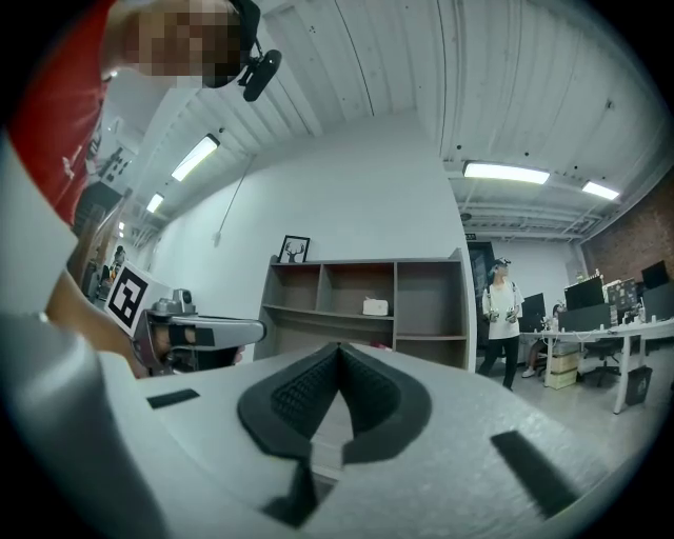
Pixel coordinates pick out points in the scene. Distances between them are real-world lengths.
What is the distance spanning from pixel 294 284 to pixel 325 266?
252 millimetres

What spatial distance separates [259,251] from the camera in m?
1.067

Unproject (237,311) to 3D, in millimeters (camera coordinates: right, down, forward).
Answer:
(-697, 316, 962)

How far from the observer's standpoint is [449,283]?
0.604 metres

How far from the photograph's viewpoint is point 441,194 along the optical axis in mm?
751

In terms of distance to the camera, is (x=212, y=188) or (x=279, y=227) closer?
(x=279, y=227)

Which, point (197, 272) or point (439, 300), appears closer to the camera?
point (439, 300)

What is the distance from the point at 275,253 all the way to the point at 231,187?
4.857 feet

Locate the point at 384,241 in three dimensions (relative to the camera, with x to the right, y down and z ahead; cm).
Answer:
(23.3, -12.0, 77.6)

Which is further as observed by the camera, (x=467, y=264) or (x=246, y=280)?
(x=246, y=280)

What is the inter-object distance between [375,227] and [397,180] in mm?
369

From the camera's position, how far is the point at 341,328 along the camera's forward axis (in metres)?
0.694

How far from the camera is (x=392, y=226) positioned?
0.787m

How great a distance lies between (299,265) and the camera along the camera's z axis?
0.743 meters

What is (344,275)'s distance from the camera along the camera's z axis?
77.5cm

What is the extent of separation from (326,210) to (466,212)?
8.009 ft

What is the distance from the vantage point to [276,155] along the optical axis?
1545 millimetres

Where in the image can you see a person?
[502, 317]
